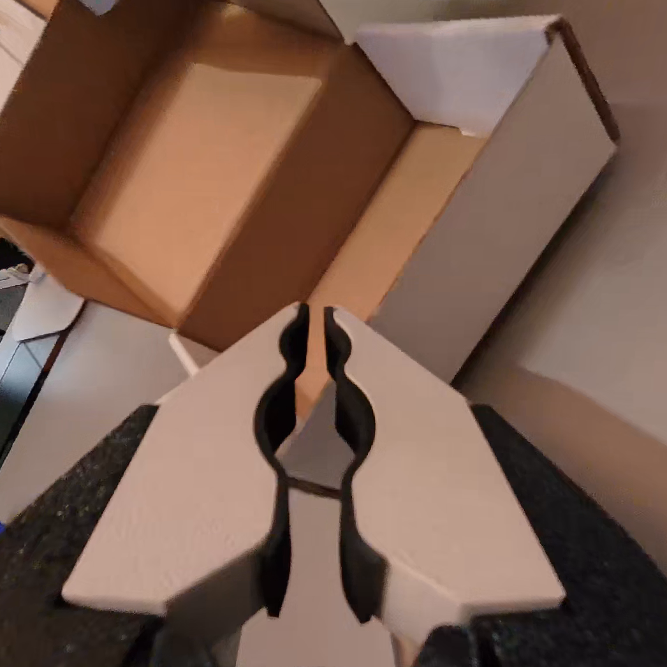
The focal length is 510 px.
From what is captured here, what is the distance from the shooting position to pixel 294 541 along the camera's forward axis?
0.697 feet

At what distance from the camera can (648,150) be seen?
18.0 centimetres

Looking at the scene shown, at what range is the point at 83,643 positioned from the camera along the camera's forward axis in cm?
5.7

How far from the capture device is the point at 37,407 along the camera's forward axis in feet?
1.455

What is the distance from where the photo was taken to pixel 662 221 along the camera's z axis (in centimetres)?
16.8

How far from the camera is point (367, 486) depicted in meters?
0.079

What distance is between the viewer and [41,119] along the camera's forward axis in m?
0.246

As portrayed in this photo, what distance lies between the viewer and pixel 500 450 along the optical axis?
3.43 inches

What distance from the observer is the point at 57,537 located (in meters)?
0.069
